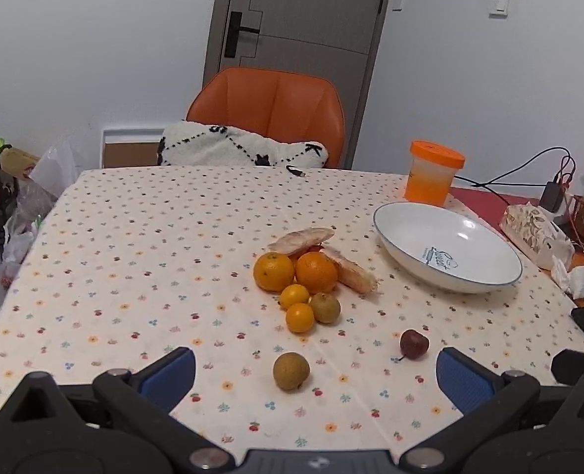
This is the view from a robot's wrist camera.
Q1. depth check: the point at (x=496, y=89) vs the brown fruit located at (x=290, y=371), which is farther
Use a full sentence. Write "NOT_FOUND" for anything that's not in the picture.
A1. Of the pair the point at (x=496, y=89) and the brown fruit located at (x=290, y=371), the one farther out is the point at (x=496, y=89).

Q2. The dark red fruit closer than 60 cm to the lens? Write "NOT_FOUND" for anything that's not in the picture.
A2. Yes

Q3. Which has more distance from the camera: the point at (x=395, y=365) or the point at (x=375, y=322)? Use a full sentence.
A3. Of the pair the point at (x=375, y=322) and the point at (x=395, y=365), the one farther out is the point at (x=375, y=322).

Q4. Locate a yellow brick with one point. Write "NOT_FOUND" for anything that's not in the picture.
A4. NOT_FOUND

